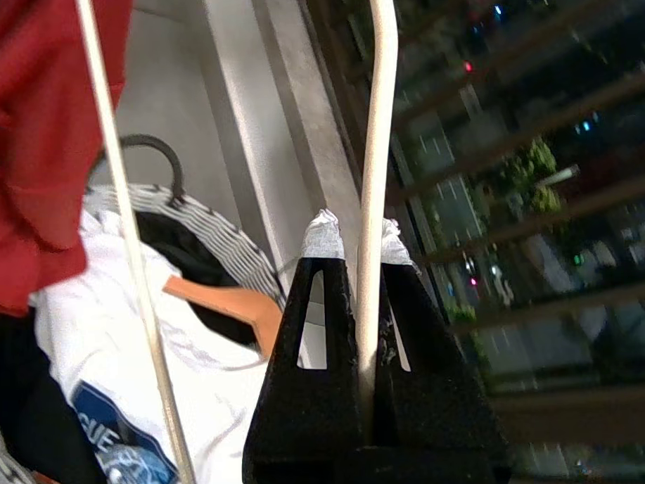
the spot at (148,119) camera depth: 100.8 centimeters
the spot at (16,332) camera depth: 43.6 centimeters
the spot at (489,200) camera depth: 72.7 centimeters
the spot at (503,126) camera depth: 70.1 centimeters
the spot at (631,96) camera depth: 59.0 centimeters
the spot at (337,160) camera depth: 85.7 centimeters
